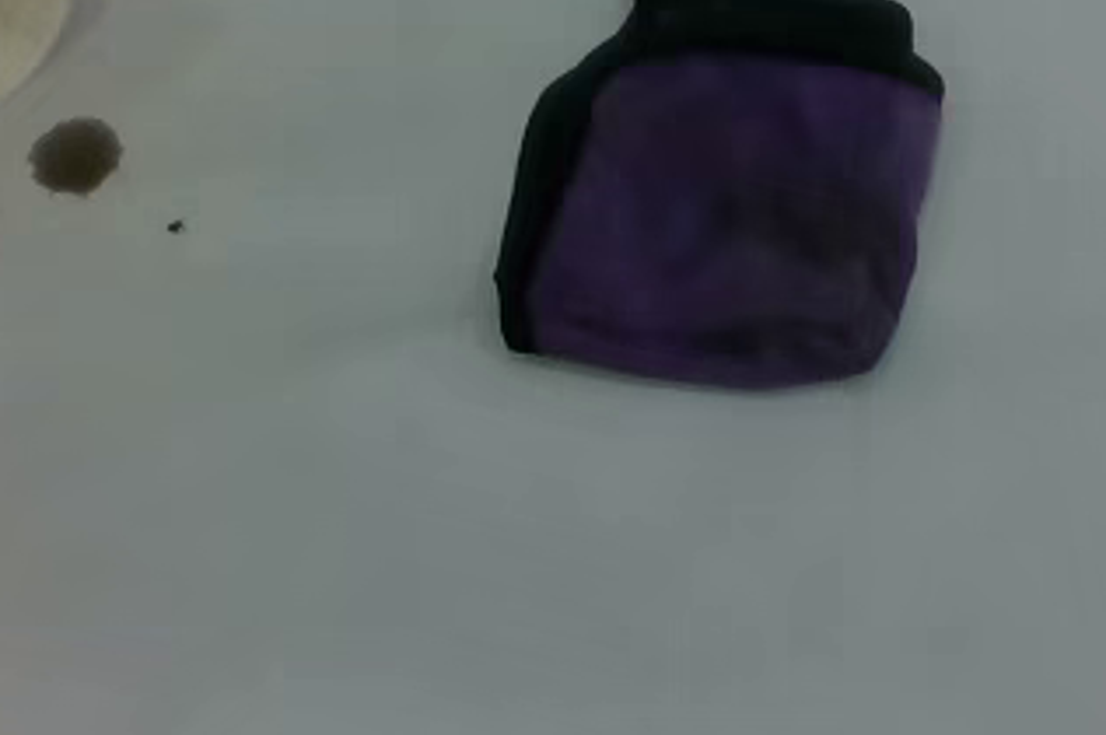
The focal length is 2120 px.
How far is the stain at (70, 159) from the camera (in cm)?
59.9
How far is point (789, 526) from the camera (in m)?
0.52
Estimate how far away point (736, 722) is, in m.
0.49
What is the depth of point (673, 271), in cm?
54.2
